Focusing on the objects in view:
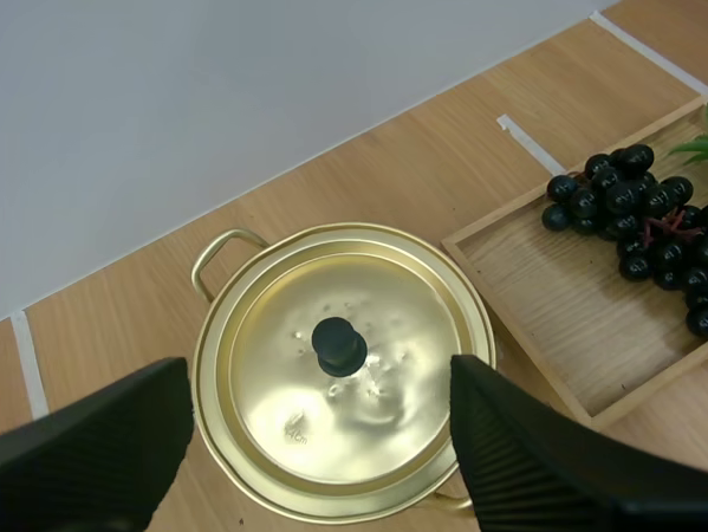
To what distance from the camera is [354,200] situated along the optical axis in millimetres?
398

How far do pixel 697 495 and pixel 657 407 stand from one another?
0.29 metres

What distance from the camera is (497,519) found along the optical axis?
85 mm

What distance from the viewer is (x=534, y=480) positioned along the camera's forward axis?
0.07m

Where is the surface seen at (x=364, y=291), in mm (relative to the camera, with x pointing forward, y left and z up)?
(275, -6, -15)

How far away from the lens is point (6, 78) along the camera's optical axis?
0.26 m

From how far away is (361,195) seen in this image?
1.308ft

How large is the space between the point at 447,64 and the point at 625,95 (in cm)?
16.7

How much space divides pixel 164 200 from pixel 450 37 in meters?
0.28

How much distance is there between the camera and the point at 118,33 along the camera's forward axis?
26.5 centimetres

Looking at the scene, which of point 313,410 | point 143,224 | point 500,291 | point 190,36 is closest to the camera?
point 313,410

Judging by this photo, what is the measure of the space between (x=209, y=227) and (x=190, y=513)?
0.22 meters

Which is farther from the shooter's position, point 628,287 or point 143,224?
point 143,224

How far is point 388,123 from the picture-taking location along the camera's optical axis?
433mm

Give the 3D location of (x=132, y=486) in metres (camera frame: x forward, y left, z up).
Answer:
(0.093, 0.044, -0.044)

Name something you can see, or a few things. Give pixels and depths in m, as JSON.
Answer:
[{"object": "lid", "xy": [372, 389], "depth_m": 0.245}]

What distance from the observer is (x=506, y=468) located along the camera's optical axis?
80mm
